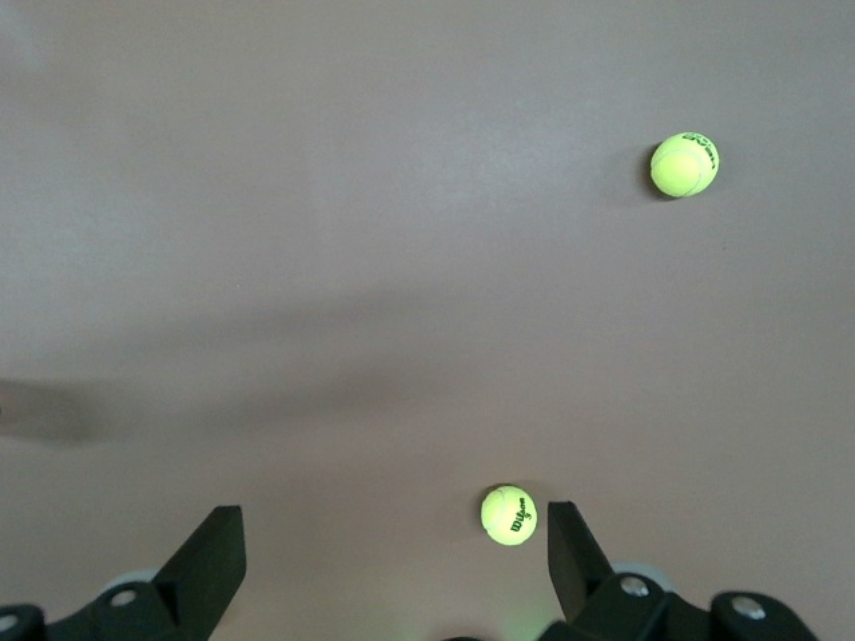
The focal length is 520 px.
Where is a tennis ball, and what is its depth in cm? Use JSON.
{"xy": [684, 163], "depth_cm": 53.5}
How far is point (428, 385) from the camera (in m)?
0.642
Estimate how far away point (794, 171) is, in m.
0.588
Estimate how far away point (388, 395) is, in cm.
64.5
